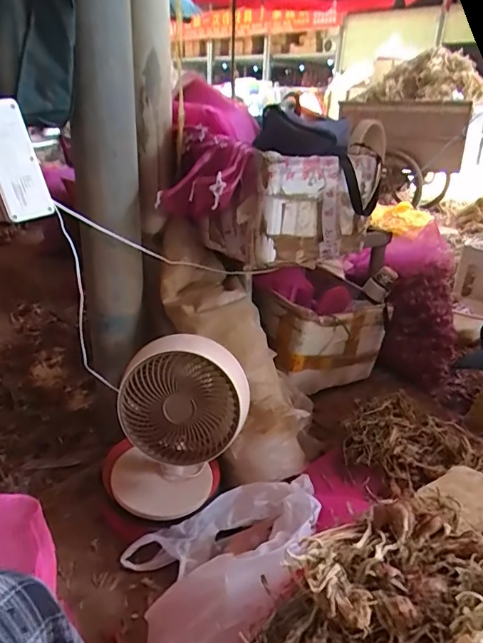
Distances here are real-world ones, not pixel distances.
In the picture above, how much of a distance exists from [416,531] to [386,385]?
47.32 inches

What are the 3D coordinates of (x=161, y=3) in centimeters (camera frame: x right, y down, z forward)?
(-21.6, -85.9, 126.1)

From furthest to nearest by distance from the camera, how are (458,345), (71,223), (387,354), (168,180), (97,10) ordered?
(458,345)
(387,354)
(168,180)
(97,10)
(71,223)

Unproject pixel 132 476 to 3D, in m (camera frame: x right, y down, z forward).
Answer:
(-0.233, 0.331, 0.999)

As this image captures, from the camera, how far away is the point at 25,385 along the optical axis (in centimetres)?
150.2

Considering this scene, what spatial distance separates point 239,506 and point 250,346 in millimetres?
352

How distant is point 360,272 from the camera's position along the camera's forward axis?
1.834 m

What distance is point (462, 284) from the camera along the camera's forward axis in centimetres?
256.5

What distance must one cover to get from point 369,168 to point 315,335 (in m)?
0.477

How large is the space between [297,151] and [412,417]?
2.474 ft

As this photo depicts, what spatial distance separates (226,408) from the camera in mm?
903

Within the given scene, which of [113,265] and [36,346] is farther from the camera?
[36,346]

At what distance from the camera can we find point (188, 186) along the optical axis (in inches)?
42.40

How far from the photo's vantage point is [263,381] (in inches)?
42.24

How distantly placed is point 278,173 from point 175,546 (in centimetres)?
80.4

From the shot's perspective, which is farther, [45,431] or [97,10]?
[45,431]

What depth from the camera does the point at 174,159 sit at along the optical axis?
1241 millimetres

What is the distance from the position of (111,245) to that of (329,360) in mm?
760

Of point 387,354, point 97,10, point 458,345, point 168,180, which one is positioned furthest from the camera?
point 458,345

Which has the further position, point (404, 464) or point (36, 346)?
point (36, 346)

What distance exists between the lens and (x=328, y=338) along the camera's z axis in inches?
55.28

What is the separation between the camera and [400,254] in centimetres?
171.2

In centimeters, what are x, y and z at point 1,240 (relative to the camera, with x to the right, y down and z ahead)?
(-131.9, -44.4, 256.6)
